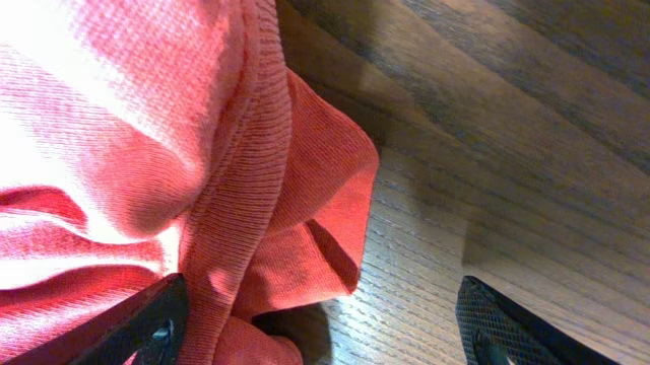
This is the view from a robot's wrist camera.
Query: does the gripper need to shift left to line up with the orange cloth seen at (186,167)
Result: yes
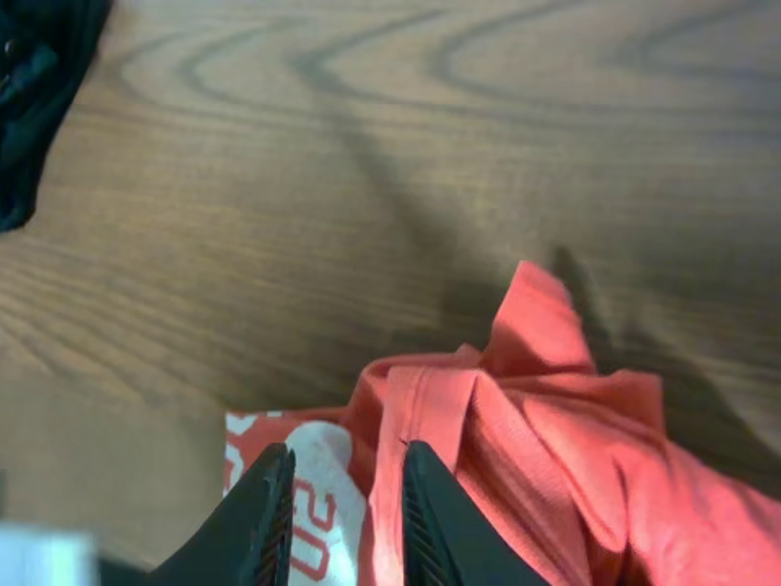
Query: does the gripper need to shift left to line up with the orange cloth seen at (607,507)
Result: no
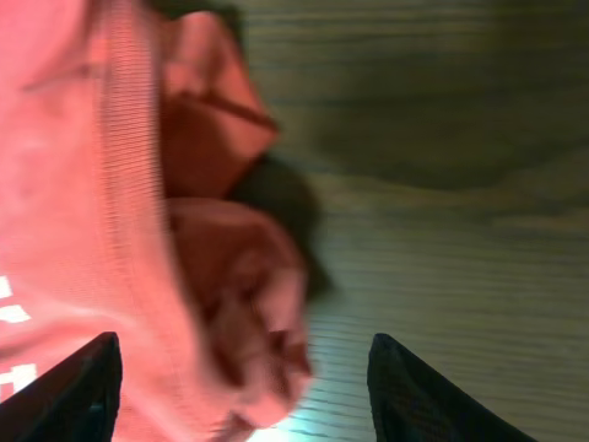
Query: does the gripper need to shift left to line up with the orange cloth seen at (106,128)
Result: yes
